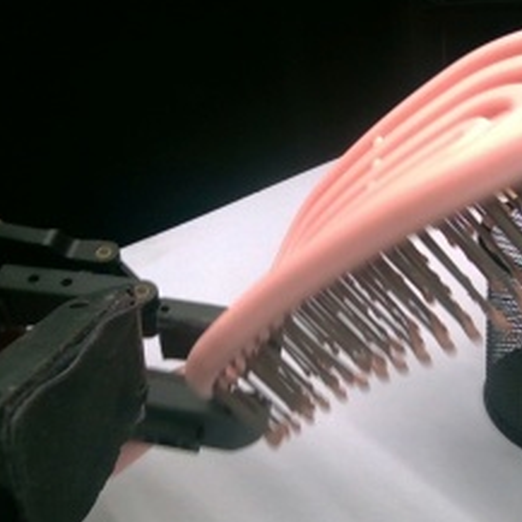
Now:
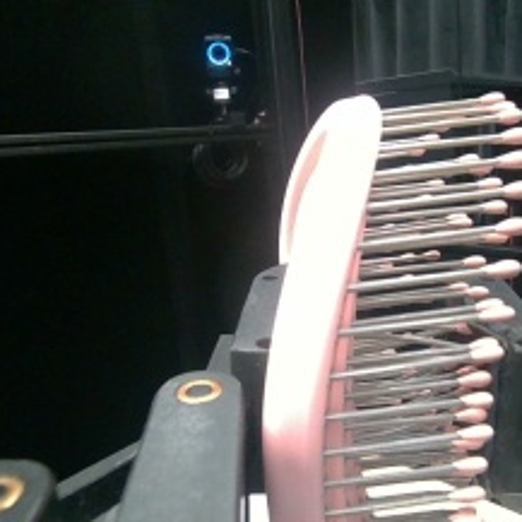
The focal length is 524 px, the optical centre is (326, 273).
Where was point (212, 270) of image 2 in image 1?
[329, 56]
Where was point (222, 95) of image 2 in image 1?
out of view
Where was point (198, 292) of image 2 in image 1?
[315, 81]
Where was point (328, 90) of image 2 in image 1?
out of view
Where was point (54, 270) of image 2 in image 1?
[175, 51]
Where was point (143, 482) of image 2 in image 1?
on the gripper
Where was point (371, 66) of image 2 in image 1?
out of view
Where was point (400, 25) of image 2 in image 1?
out of view
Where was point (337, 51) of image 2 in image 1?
out of view
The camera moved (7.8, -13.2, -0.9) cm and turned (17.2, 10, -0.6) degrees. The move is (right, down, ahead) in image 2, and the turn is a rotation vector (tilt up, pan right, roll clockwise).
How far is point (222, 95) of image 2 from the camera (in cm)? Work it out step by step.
Same point in image 1: out of view, so can't triangulate
Estimated depth: about 133.1 cm
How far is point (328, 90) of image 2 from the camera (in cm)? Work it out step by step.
Same point in image 1: out of view, so can't triangulate
Estimated depth: about 143.2 cm
